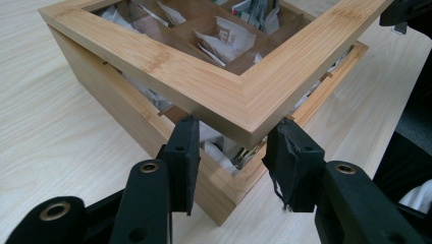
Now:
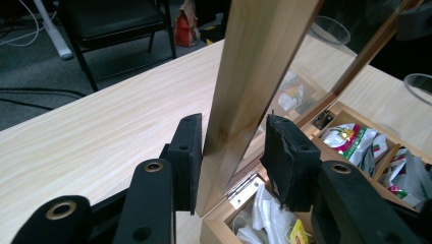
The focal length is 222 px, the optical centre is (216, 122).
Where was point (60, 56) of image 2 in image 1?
out of view
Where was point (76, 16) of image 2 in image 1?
out of view
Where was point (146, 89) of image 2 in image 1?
out of view
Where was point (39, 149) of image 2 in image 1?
out of view
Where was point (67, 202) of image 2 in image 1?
on the gripper
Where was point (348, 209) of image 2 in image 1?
on the gripper
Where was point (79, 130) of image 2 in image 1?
out of view
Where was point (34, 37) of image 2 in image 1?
out of view
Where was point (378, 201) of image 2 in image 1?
on the gripper
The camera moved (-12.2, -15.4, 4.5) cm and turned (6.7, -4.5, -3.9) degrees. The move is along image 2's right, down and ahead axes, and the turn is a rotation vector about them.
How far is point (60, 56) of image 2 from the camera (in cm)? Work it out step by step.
Same point in image 1: out of view, so can't triangulate
Depth by eye ≈ 138.8 cm
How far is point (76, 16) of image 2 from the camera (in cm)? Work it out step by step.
Same point in image 1: out of view, so can't triangulate
Depth by eye ≈ 92.0 cm
